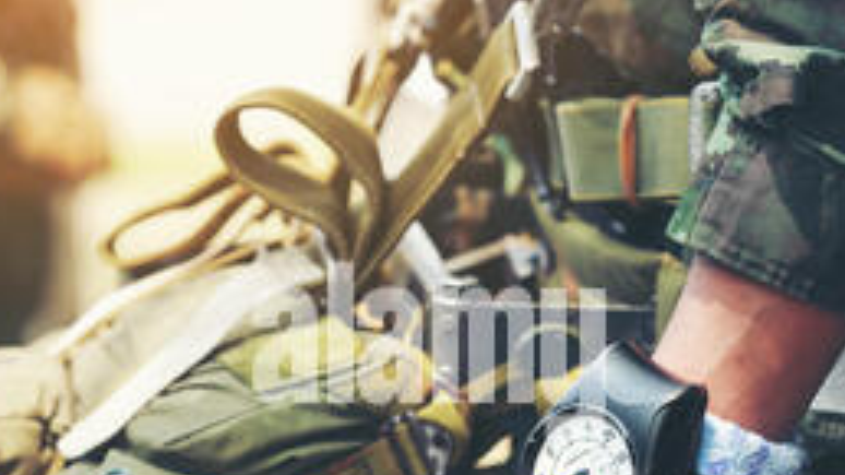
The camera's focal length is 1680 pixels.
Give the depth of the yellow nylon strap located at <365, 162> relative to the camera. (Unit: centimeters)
92.6 centimeters

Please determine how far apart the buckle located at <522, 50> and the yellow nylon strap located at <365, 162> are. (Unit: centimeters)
11.0 centimeters

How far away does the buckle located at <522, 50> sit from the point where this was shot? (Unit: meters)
0.877 meters

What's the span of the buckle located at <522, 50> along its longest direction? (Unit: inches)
2.0 inches

